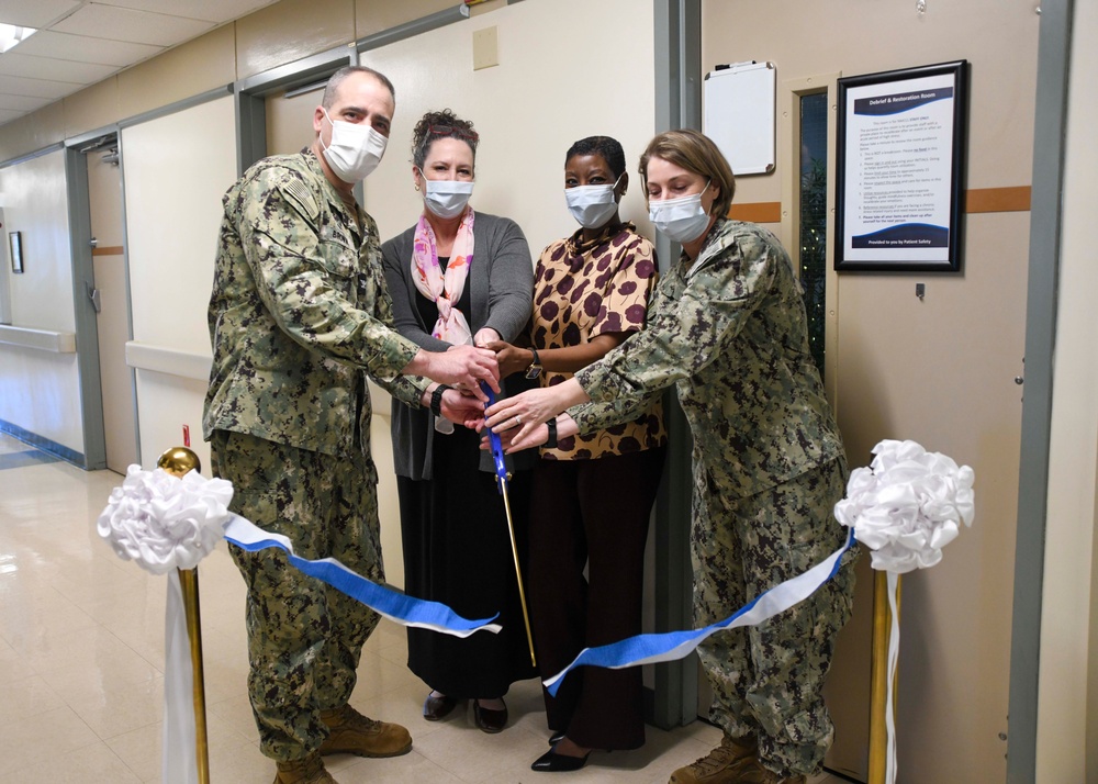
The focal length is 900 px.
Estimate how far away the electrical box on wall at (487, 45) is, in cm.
296.7
